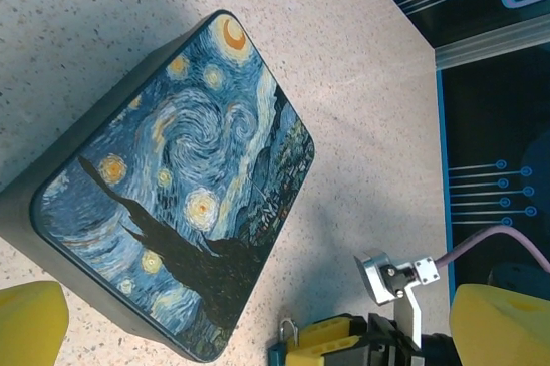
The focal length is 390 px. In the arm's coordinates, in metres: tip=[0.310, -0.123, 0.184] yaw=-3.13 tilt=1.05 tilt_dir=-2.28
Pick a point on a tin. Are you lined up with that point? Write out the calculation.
Tin: at (173, 190)
Where the gripper would land if it went straight down: (11, 272)
Offset right in the picture ≈ 0.045 m
Offset up in the picture ≈ 0.042 m
Picture right, in the arm's axes = (cos(yaw), sin(yaw)) = (cos(-3.13), sin(-3.13)) = (-1.000, -0.012)
Picture up, in the arm's axes = (-sin(yaw), cos(yaw)) = (0.012, -1.000)
Move = offset right * picture right + offset up * picture up = 0.045 * (-1.000, -0.012) + 0.042 * (0.012, -1.000) = (-0.044, -0.043) m
Target = tip + move = (0.310, -0.123) + (-0.044, -0.043) = (0.266, -0.166) m
Distance to move = sqrt((-0.044)^2 + (-0.043)^2) = 0.062 m
Lined up (within 0.02 m)? 0.062 >= 0.02, so no
